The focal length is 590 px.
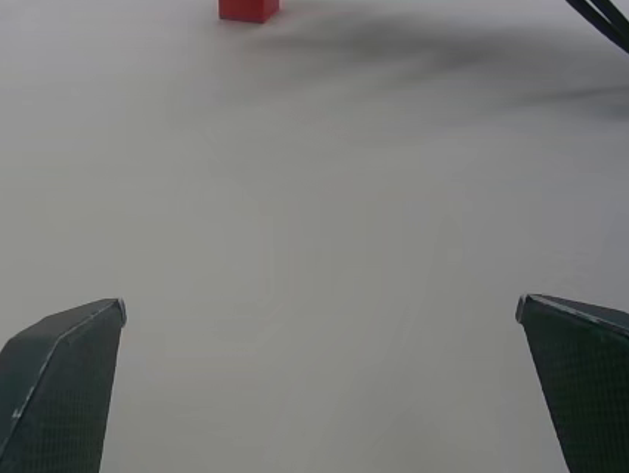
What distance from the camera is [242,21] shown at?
0.355 metres

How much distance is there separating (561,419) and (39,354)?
7.6 centimetres

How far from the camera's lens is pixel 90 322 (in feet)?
0.267

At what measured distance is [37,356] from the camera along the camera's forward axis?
0.067 metres

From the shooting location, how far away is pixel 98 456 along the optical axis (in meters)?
0.080

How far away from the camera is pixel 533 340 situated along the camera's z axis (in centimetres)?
10.2

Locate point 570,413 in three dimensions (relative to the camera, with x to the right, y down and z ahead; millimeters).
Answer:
(38, 26, 88)

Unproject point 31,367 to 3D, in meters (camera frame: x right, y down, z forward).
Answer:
(-0.034, 0.016, 0.065)

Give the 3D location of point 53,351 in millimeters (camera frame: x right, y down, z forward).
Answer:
(-32, 14, 68)

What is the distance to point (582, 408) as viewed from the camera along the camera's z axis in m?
0.085

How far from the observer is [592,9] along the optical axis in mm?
314

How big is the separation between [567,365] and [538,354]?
10mm

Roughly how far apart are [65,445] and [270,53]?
28.7 centimetres

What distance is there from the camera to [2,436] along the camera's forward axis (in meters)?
0.056

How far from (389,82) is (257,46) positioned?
0.079 meters

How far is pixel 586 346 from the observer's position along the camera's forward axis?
85mm
